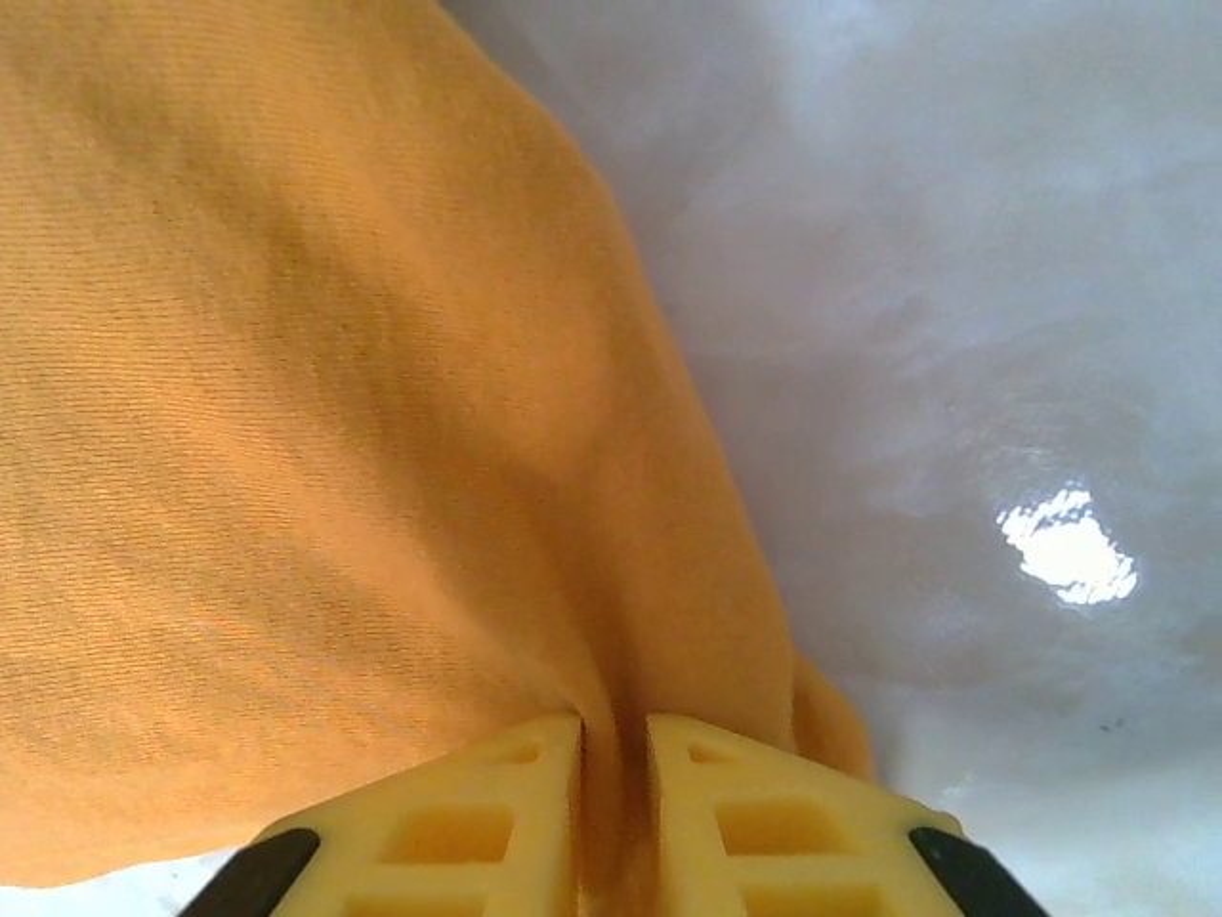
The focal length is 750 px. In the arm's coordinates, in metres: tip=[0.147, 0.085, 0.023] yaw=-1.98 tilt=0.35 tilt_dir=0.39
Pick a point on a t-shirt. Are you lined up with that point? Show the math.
T-shirt: pixel (287, 383)
Where the gripper would land: (616, 750)
Offset right in the picture ≈ -0.047 m
Offset up in the picture ≈ 0.045 m
Picture right, in the arm's axes = (cos(yaw), sin(yaw)) = (cos(-1.98), sin(-1.98)) = (-0.398, -0.917)
Picture up, in the arm's axes = (-sin(yaw), cos(yaw)) = (0.917, -0.398)
Move = offset right * picture right + offset up * picture up = -0.047 * (-0.398, -0.917) + 0.045 * (0.917, -0.398) = (0.060, 0.025) m
New position = tip + move = (0.147, 0.085) + (0.060, 0.025) = (0.207, 0.110) m
Length of the move = sqrt(0.060^2 + 0.025^2) = 0.065 m
Lined up (within 0.02 m)? 0.065 >= 0.02, so no
